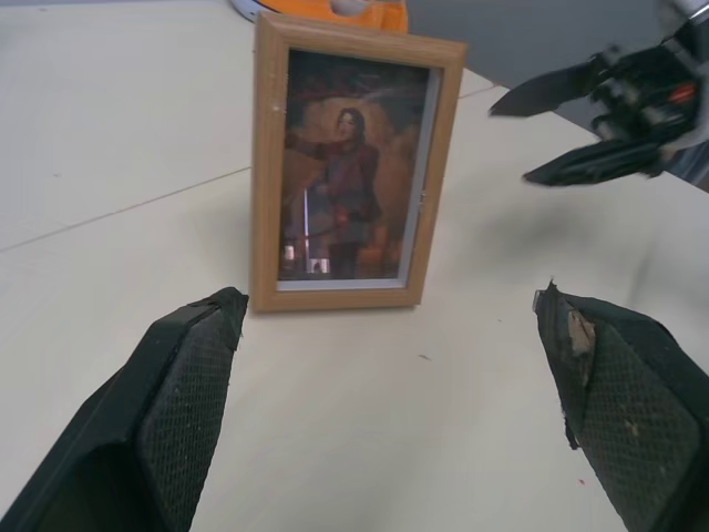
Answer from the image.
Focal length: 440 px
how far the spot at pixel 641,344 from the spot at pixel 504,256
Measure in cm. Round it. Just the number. 31
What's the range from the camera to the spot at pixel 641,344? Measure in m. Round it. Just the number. 0.07
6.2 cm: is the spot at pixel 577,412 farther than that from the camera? Yep
